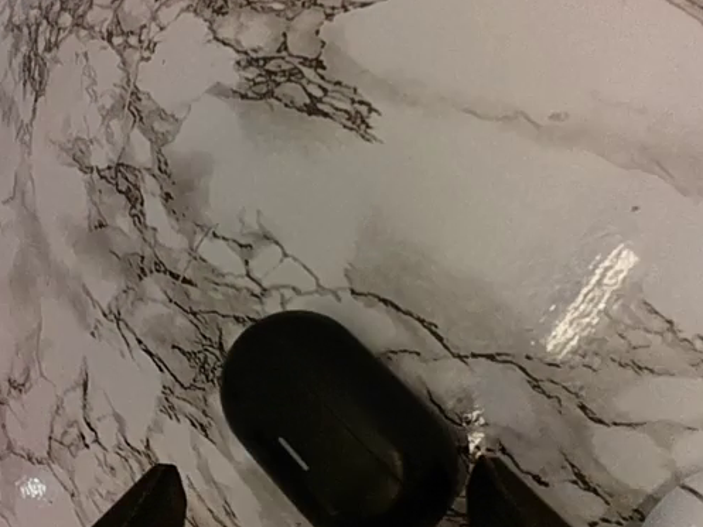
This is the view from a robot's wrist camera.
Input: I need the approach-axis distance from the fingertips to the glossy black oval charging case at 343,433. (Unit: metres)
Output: 0.009 m
